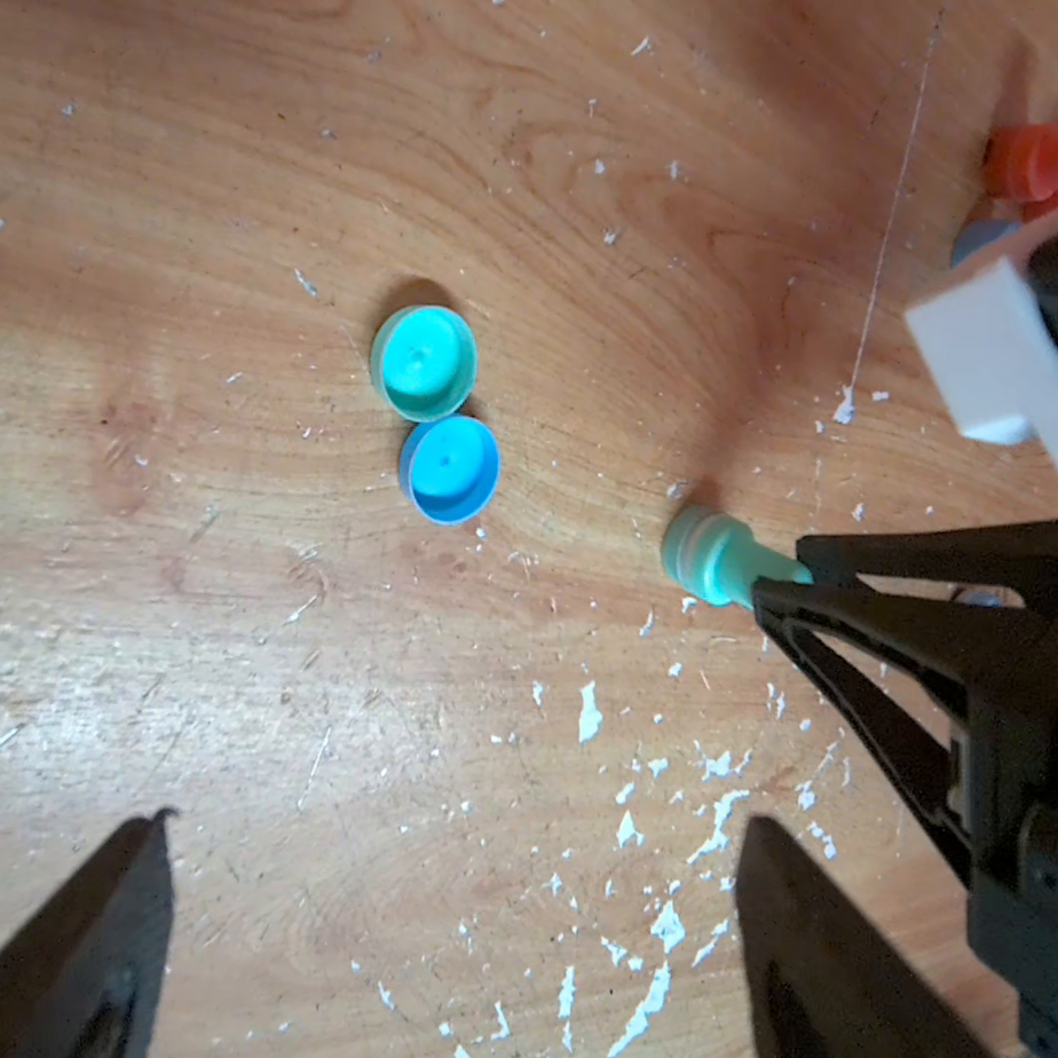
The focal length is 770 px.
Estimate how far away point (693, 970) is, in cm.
31.1
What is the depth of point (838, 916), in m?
0.074
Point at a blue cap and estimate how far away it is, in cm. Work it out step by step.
Pixel: (452, 458)
Endpoints: (438, 421), (464, 523)
Span in the image = √((464 − 438)² + (523 − 421)²) = 105 px
Actual span ≈ 2.7 cm
Depth = focal length × actual span / span in the image = 770 × 2.7 / 105 = 19.8 cm
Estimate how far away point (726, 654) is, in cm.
27.8
